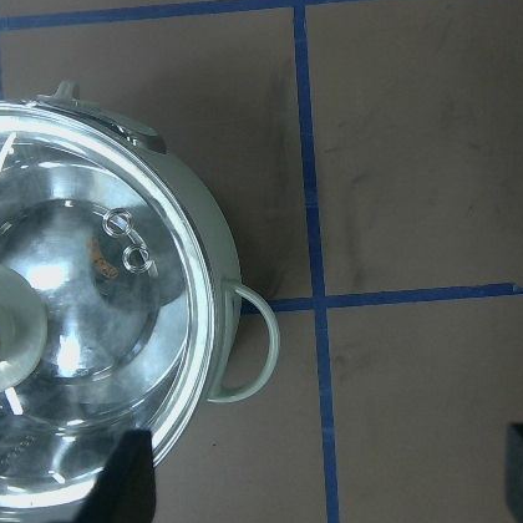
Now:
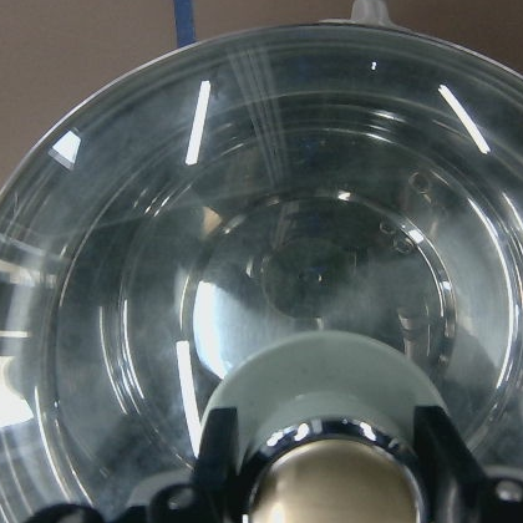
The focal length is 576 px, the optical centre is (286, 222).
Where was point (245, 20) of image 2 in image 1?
[37, 87]
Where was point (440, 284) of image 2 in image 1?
[145, 265]
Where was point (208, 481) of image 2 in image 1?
on the gripper
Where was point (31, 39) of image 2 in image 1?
out of view
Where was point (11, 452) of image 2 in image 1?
out of view
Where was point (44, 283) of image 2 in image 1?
out of view
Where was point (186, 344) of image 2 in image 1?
out of view
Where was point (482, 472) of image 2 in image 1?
on the gripper
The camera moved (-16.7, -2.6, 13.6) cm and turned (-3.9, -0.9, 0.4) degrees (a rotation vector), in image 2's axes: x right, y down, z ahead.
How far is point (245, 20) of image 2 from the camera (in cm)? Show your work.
In image 1: (37, 87)
Lens distortion: small
Corrected for the turn = (37, 87) rotated by (3.9, 0.9, -0.4) degrees = (42, 48)
Parallax in x = 42 - 245 = -203 px
Pixels from centre = 42 - 286 = -244 px
Depth = (focal length × move right - pixels from centre × move ahead) / parallax = (576 × (-16.7) - (-244) × 13.6) / (-203) = (-9619.2 - (-3318.4)) / (-203) = -6300.8 / (-203) = 31.0 cm
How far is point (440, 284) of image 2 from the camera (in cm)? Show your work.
In image 1: (145, 265)
Lens distortion: small
Corrected for the turn = (145, 265) rotated by (3.9, 0.9, -0.4) degrees = (155, 227)
Parallax in x = 155 - 440 = -285 px
Pixels from centre = 155 - 286 = -131 px
Depth = (focal length × move right - pixels from centre × move ahead) / parallax = (576 × (-16.7) - (-131) × 13.6) / (-285) = (-9619.2 - (-1781.6)) / (-285) = -7837.6 / (-285) = 27.5 cm
